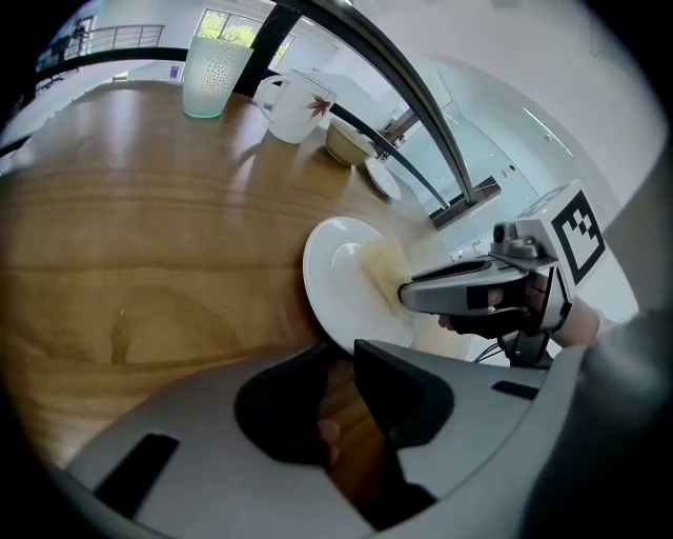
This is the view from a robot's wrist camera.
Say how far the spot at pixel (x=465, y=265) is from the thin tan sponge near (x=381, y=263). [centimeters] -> Approximately 9cm
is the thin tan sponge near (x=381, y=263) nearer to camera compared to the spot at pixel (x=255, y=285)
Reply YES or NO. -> NO
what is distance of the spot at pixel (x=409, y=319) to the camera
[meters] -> Approximately 0.16m
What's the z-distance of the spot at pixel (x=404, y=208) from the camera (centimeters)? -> Approximately 38cm
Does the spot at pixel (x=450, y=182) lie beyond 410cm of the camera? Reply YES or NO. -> NO
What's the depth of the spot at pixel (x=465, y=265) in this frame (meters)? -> Approximately 0.14m
